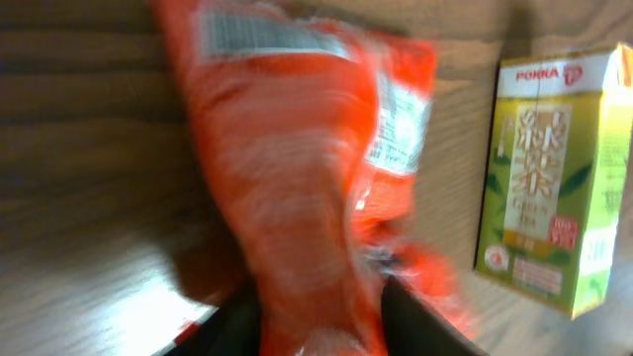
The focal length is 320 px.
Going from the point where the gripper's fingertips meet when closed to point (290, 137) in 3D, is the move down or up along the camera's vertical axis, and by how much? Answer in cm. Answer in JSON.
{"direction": "up", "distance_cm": 4.6}

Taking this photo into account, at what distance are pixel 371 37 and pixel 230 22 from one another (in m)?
0.064

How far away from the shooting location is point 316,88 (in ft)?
0.333

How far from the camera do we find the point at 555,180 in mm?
162

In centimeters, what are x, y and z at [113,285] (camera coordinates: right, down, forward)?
(-6.9, 3.6, 10.6)

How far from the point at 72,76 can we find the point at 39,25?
14mm

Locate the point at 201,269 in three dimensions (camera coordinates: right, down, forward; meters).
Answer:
(-0.044, 0.034, 0.120)

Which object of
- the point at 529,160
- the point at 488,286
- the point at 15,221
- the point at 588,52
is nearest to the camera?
the point at 15,221

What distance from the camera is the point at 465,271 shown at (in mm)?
202

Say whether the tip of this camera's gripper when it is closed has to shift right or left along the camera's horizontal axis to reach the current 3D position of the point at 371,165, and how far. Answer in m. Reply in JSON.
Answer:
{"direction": "right", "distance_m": 0.023}

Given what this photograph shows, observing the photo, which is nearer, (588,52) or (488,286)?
(588,52)

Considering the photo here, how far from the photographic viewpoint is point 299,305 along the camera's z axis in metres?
0.087

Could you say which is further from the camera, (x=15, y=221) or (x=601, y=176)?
(x=601, y=176)

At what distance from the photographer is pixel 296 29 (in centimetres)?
10.5

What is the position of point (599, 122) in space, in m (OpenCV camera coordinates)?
(0.129, -0.026, 0.146)

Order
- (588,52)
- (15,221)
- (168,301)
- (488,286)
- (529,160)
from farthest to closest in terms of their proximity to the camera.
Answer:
(488,286) → (529,160) → (588,52) → (168,301) → (15,221)

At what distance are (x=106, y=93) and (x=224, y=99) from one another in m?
0.036

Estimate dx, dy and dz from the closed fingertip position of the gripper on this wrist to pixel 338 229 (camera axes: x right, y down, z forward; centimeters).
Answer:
(0.7, -1.8, 0.4)

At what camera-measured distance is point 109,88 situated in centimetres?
9.8

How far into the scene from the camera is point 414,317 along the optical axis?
0.066 m

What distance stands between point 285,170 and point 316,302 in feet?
0.129

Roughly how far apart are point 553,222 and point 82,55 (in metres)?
0.211

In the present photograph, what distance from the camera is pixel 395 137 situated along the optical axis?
13.9 cm

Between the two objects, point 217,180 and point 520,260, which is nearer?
point 217,180

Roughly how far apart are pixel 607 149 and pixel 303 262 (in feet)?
0.516

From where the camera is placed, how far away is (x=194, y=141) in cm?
11.2

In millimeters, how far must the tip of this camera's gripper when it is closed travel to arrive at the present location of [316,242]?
15
